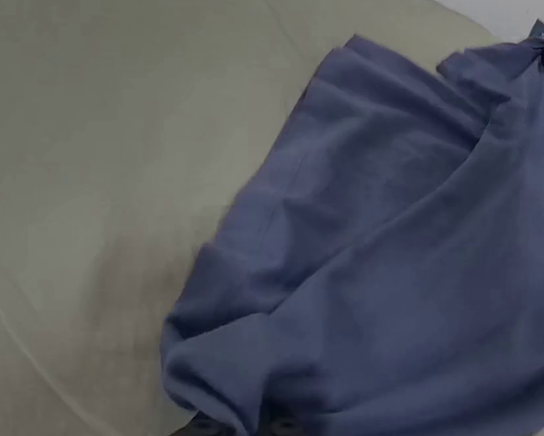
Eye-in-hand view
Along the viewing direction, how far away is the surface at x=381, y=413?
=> about 13.0 centimetres
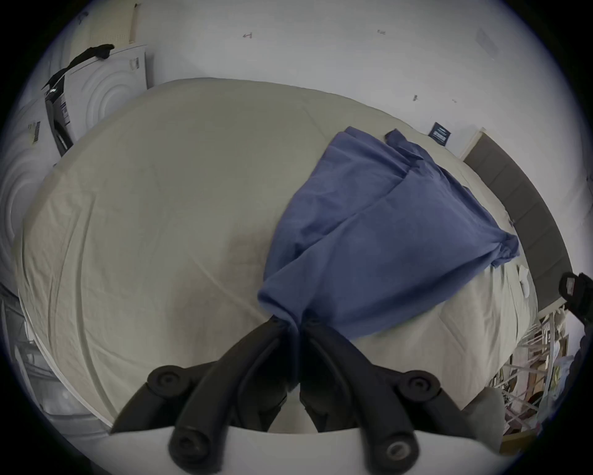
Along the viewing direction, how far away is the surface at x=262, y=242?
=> about 15.2 centimetres
